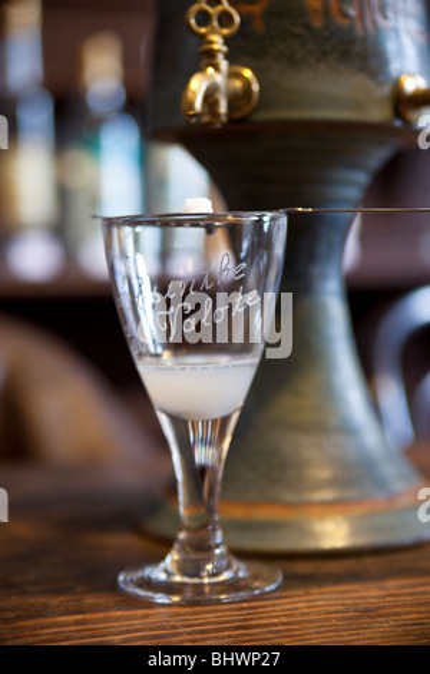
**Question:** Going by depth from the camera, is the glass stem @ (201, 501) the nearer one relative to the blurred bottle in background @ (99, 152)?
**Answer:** Yes.

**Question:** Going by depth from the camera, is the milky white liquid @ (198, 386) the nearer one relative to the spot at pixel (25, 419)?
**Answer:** Yes.

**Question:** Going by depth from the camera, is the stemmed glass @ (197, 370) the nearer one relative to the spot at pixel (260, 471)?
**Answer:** Yes.

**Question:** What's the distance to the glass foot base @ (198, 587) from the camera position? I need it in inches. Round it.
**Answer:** Approx. 25 inches.

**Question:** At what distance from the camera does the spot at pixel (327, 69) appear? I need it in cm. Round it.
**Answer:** Approx. 70 centimeters.

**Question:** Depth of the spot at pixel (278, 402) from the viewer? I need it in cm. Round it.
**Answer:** Approx. 73 centimeters.

